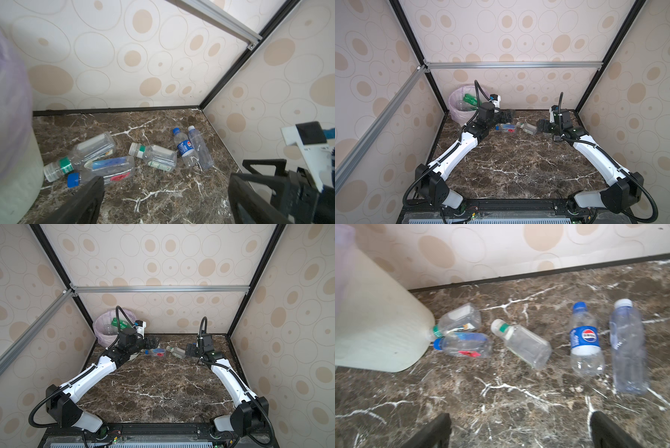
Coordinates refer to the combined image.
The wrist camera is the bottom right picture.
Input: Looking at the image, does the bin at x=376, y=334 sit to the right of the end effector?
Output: No.
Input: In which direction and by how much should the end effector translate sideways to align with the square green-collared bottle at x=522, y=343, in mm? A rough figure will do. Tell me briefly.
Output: My estimate is 7 millimeters right.
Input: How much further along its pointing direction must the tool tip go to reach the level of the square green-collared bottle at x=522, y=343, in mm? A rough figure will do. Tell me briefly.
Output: 216 millimeters more.
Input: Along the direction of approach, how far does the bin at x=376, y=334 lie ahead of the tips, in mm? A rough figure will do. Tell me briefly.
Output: 227 millimeters from the fingertips.
